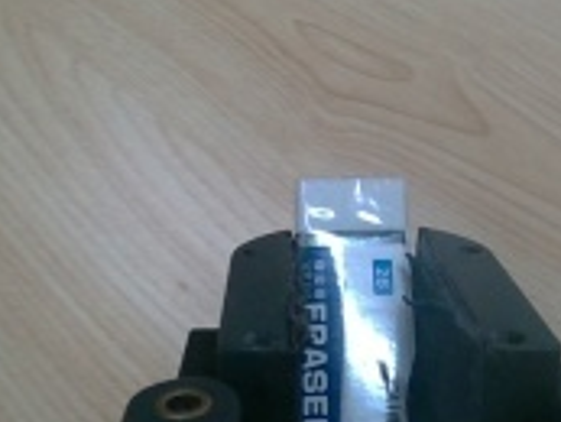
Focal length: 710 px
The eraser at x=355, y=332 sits 3.6 inches from the camera.
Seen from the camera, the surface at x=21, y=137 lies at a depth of 7.4 inches.
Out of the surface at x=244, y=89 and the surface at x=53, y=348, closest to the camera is the surface at x=53, y=348.
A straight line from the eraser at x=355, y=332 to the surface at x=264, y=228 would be 3.1 inches long.
